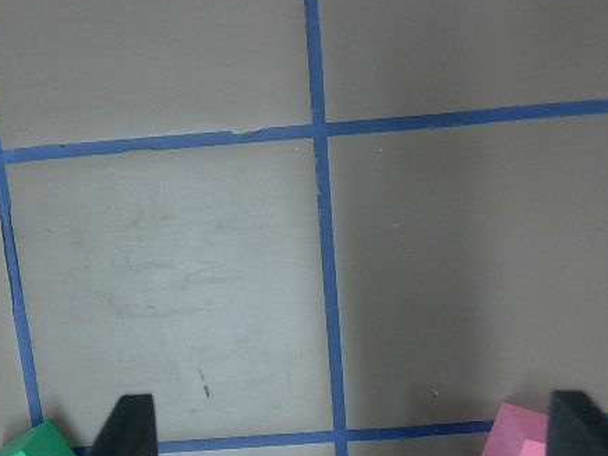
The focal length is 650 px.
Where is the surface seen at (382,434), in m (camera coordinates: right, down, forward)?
(0.062, 0.162, 0.506)

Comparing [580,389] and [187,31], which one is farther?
[580,389]

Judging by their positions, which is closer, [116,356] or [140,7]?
[140,7]

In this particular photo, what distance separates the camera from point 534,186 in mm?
473

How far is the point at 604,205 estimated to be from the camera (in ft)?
1.557

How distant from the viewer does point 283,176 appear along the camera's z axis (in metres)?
0.477

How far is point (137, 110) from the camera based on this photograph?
0.471 m

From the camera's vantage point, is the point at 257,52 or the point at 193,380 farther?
the point at 193,380

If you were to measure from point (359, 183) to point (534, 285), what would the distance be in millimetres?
152

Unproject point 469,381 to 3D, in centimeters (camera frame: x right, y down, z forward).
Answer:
(12.7, 11.8, 49.8)

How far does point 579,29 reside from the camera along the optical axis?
1.495 feet

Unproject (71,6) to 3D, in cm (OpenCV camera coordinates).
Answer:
(-16.3, -15.5, 46.1)

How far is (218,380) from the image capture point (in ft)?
1.649

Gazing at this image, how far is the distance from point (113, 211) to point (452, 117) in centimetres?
25.6

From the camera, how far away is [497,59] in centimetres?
46.0

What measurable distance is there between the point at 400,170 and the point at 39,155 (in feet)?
0.864

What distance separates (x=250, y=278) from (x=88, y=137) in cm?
15.6

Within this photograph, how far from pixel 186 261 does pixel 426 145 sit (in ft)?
0.642

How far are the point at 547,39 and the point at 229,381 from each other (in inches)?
13.41

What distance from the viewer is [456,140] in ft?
1.541

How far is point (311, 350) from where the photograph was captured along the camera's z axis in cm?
49.7
